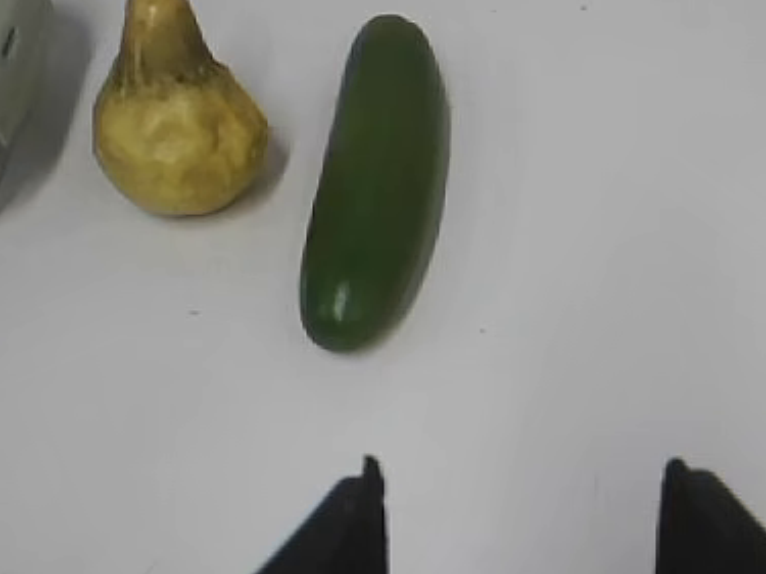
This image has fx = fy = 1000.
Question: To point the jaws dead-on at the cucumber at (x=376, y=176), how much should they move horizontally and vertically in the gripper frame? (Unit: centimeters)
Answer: 5.3 left / 3.5 down

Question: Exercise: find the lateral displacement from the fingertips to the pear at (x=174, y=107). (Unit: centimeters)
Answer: 13.0 left

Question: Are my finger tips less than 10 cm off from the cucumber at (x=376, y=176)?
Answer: no

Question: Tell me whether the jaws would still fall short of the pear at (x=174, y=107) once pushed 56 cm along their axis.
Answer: no

